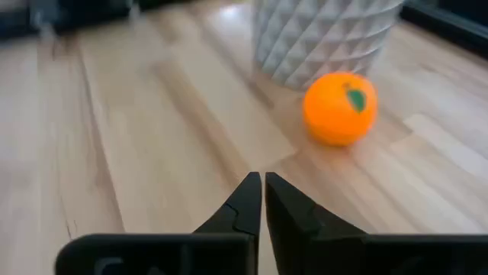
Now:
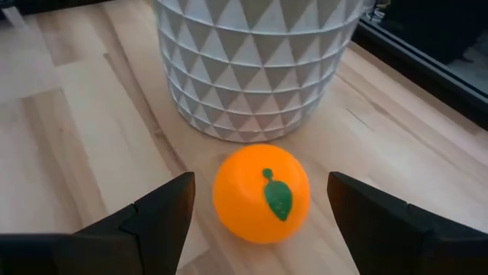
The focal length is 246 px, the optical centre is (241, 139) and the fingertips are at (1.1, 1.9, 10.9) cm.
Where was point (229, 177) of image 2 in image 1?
[317, 94]
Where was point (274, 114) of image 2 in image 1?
[342, 60]
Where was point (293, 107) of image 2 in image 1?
[357, 54]
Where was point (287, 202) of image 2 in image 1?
[362, 100]
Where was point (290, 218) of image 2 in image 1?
[364, 113]
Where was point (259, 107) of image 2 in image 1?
[332, 54]
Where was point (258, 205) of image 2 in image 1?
[341, 104]
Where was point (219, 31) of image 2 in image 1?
out of view
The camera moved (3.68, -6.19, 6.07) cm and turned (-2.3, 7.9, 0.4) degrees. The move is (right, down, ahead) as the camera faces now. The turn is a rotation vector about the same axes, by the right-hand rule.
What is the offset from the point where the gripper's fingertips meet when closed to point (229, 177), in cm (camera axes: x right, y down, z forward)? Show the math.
In image 1: (317, 94)
Lens distortion: small
With the camera's turn undone = (317, 94) rotated by (2.3, -7.9, -0.4) degrees = (281, 85)
Shift in y = 85 - 177 = -92 px
Pixels from centre = 85 - 139 = -54 px
Depth = (focal length × move down - pixels from centre × move ahead) / shift = (246 × (-6.19) - (-54) × 6.07) / (-92) = (-1522.74 - (-327.78)) / (-92) = -1194.96 / (-92) = 13.0 cm
Right of the camera = (x - centre x) × depth / focal length = (229 - 241) × 13.0 / 246 = -0.6 cm
Down from the camera = (y - centre y) × depth / focal length = (177 - 139) × 13.0 / 246 = 2.0 cm
From the fingertips = (right, down, depth) - fingertips = (-0.6, 2.0, 13.0) - (1.1, 1.9, 10.9) = (-1.7, 0.1, 2.1) cm
Would closing now pinch that exact spot? no
